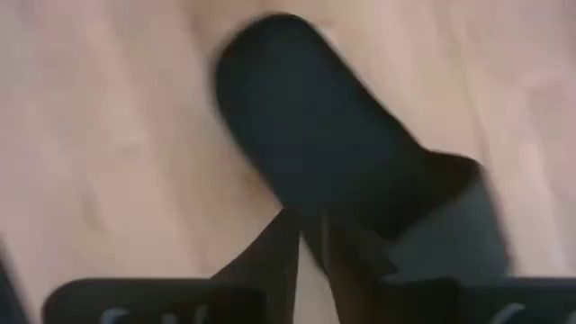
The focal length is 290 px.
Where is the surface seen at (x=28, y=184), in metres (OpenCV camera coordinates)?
(-0.161, 0.012, 0.181)

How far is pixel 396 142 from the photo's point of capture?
0.191 m

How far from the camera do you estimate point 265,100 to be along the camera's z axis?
0.573 feet

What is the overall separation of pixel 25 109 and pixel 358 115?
206 millimetres

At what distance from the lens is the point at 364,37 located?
0.682 feet

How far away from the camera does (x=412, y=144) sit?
0.641ft

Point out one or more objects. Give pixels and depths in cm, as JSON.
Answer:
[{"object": "black slide", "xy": [333, 145], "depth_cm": 18.0}]

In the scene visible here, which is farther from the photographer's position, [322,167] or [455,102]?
[455,102]

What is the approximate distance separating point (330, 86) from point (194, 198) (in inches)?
4.49

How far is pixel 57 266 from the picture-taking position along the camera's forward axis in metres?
0.185

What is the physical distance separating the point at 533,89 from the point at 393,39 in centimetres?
12.4

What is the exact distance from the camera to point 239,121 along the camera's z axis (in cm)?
17.6

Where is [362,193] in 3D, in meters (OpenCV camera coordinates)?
(0.047, 0.018, 0.183)

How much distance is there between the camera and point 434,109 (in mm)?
218

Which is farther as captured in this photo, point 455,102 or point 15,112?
point 455,102

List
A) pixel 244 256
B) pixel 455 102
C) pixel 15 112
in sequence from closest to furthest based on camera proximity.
pixel 244 256 < pixel 15 112 < pixel 455 102

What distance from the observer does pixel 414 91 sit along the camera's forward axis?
0.706 feet

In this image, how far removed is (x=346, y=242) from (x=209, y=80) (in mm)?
155
